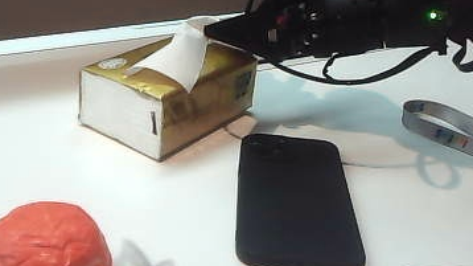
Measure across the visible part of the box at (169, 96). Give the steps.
Actual size ≈ 16.3 cm
Edges: (85, 125), (255, 68)
Size in pixels = √((255 - 85)² + (125 - 68)²) = 179 px
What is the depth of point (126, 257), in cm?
37.1
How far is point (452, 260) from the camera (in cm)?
38.8
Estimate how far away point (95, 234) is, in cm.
30.3
